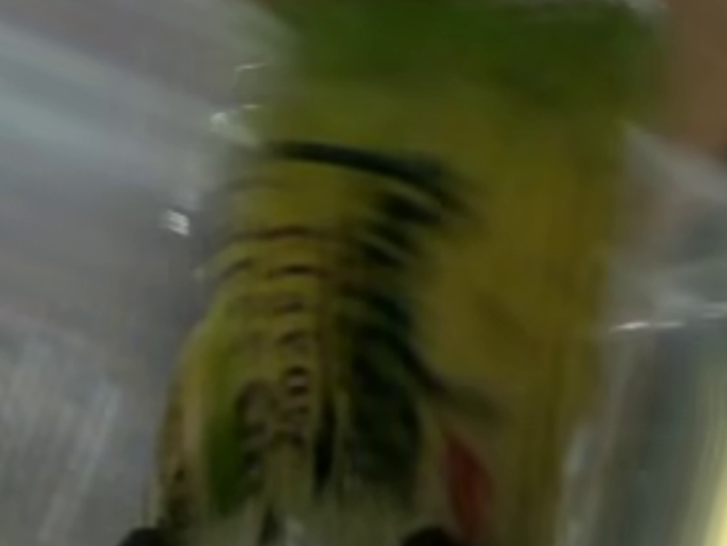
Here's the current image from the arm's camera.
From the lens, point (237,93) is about 7.8 inches away.
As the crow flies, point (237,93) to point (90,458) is 3.5 inches.
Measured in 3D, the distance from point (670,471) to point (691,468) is 0.2 inches.
